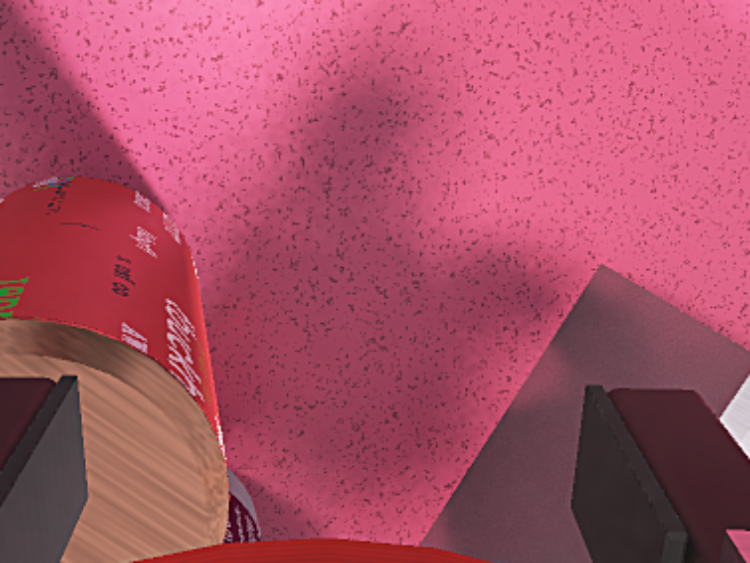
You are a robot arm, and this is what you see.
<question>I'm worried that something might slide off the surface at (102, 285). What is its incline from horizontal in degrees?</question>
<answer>90°</answer>
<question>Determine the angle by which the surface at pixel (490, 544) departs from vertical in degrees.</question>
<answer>0°</answer>
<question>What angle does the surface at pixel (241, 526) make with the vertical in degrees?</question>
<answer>1°</answer>
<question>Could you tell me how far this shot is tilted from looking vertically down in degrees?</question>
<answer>22°</answer>
